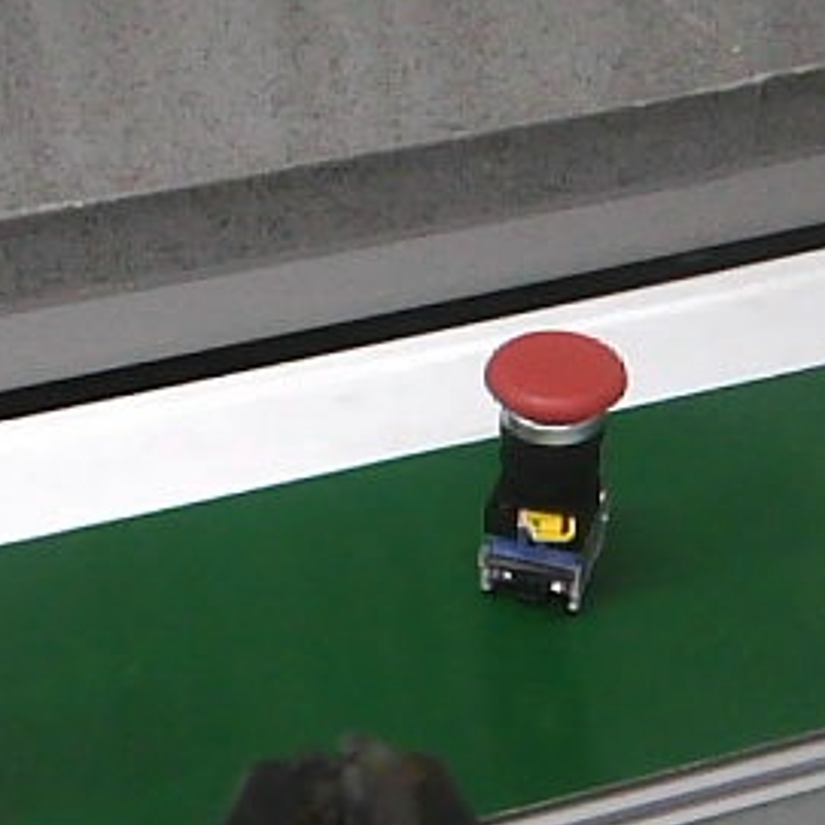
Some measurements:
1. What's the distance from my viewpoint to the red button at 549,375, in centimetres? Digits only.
39.6
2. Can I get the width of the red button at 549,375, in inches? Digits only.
1.4
